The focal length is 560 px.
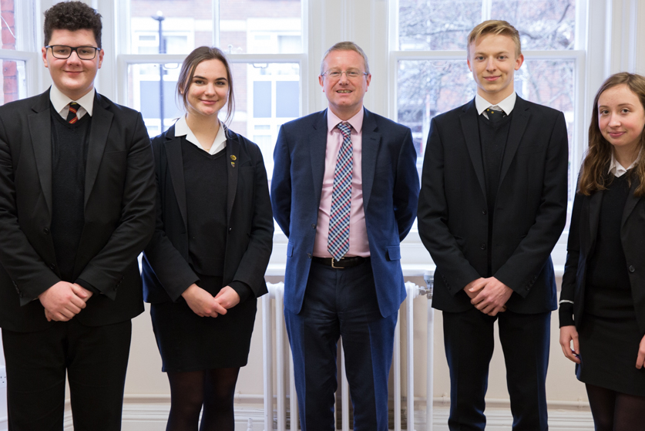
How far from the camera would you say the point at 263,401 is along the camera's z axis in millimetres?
2739

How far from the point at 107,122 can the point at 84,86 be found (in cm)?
13

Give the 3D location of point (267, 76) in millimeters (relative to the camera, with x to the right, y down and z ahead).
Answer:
(-289, -736, 2960)

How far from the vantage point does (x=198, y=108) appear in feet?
6.53

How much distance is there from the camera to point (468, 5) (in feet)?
9.47

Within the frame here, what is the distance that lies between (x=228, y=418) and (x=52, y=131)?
1.15 m

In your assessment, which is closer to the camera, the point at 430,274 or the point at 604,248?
the point at 604,248

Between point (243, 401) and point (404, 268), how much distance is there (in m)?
1.07

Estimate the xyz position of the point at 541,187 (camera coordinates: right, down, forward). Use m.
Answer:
(0.75, -0.10, 1.90)

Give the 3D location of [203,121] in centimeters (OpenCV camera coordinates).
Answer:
(-43, -34, 204)

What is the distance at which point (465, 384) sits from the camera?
1933 millimetres

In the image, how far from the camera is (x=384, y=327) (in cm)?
215

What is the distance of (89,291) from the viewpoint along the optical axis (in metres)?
1.75

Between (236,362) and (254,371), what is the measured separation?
36.7 inches

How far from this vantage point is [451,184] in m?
1.94

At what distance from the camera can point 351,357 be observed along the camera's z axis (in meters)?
2.17

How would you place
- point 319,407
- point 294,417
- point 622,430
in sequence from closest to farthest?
point 622,430, point 319,407, point 294,417

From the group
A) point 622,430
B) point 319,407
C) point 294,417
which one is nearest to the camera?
point 622,430

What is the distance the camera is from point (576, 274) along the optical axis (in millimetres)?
1864

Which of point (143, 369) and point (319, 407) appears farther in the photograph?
point (143, 369)

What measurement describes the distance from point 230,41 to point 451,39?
3.83ft

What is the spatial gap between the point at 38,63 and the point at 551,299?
2625 millimetres

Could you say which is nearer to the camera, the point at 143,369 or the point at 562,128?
the point at 562,128
